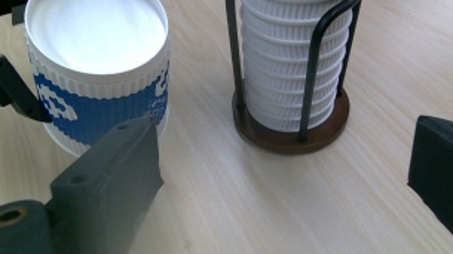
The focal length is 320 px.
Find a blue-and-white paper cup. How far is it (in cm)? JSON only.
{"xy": [97, 20], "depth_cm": 14.5}
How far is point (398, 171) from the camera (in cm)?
25.9
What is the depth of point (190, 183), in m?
0.259
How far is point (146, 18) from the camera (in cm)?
15.2
